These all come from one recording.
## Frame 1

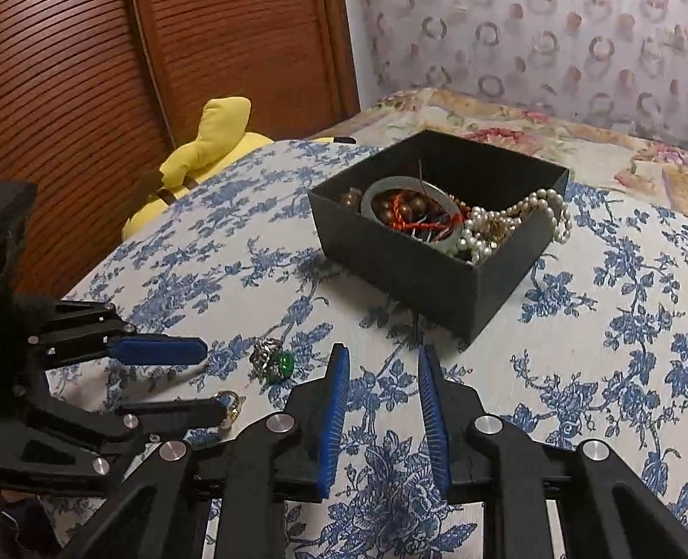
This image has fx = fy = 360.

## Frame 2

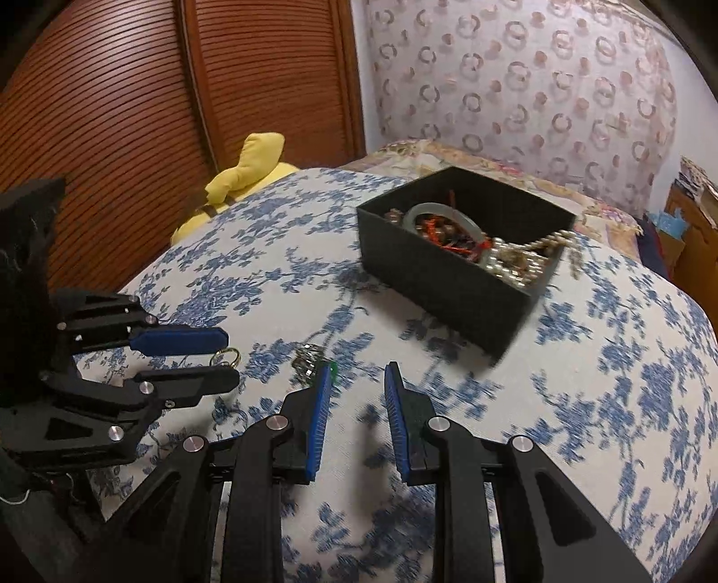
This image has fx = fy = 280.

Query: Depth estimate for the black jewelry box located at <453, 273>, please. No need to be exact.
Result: Estimated at 14 cm.
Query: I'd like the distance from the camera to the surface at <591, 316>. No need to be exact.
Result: Somewhere near 16 cm.
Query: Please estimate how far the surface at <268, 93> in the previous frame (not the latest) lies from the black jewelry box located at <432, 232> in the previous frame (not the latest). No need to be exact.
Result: About 101 cm, straight-line.
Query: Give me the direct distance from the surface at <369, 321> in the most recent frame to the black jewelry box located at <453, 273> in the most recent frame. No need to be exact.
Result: I'd say 7 cm.
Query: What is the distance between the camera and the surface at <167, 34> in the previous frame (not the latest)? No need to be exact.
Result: 66 cm or so.
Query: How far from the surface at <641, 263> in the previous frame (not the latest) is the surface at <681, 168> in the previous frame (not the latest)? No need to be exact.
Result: Approximately 107 cm.
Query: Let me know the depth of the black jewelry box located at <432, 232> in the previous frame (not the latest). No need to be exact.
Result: The black jewelry box located at <432, 232> in the previous frame (not the latest) sits about 25 cm away.
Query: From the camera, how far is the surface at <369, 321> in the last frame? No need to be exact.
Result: 19 cm or so.
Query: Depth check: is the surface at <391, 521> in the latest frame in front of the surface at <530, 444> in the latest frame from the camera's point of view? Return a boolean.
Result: false
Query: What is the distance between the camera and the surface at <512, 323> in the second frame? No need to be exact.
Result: I'd say 13 cm.
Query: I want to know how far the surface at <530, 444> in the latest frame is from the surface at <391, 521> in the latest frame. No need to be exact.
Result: Around 8 cm, point to point.
